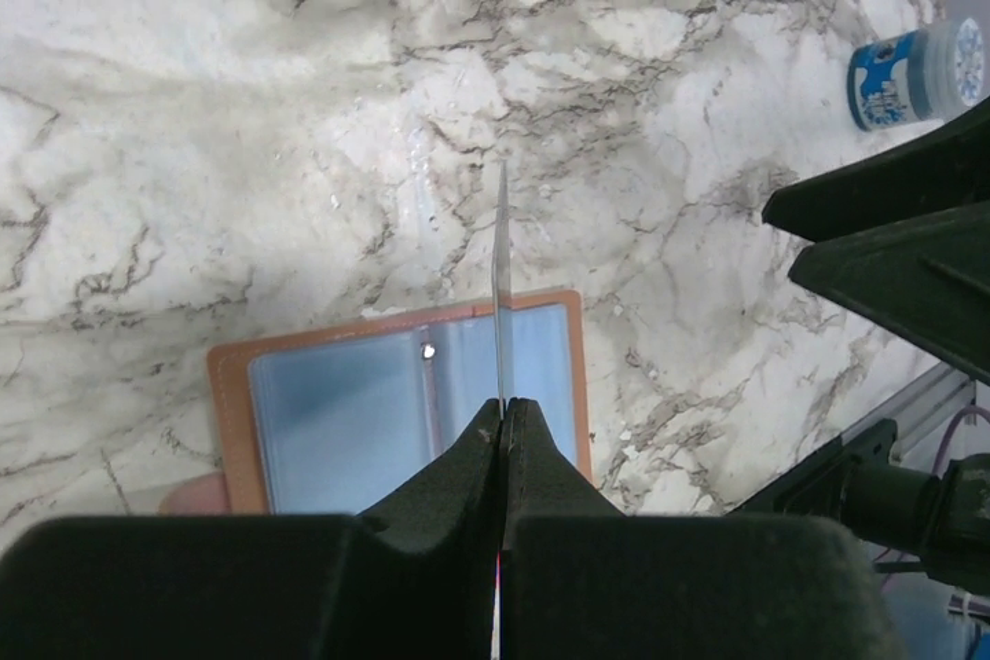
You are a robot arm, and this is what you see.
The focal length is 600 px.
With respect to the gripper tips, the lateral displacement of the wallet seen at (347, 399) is 60 mm to the left.
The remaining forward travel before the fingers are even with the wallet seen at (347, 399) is 39 mm.
